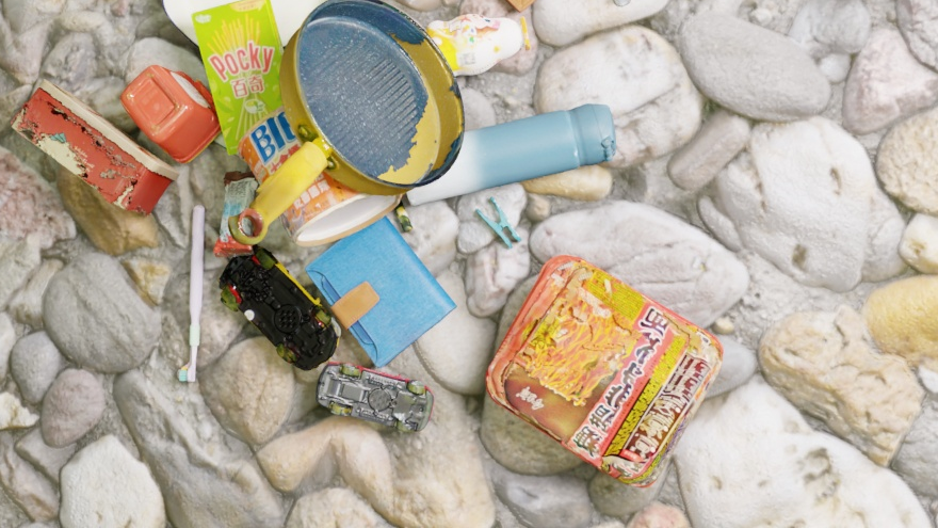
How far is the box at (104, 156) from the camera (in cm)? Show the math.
Edges: (24, 102), (159, 200)
Real span parallel to the image plane ~ 18.1 cm
Span in the image = sqrt((159 - 24)**2 + (200 - 102)**2) = 167 px
Focal length ~ 980 px
Distance = focal length * real span / span in the image = 980 * 18.1 / 167 = 106.2 cm
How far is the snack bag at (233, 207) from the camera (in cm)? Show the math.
Edges: (240, 172), (231, 257)
Real span parallel to the image plane ~ 9.2 cm
Span in the image = sqrt((240 - 231)**2 + (257 - 172)**2) = 85 px
Distance = focal length * real span / span in the image = 980 * 9.2 / 85 = 106.1 cm
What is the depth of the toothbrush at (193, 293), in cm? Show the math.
Edges: (202, 205), (187, 382)
Real span parallel to the image plane ~ 19.3 cm
Span in the image = sqrt((202 - 187)**2 + (382 - 205)**2) = 178 px
Distance = focal length * real span / span in the image = 980 * 19.3 / 178 = 106.3 cm
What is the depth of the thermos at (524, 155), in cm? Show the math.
Edges: (407, 193), (615, 146)
Real span parallel to the image plane ~ 21.8 cm
Span in the image = sqrt((615 - 407)**2 + (193 - 146)**2) = 213 px
Distance = focal length * real span / span in the image = 980 * 21.8 / 213 = 100.3 cm
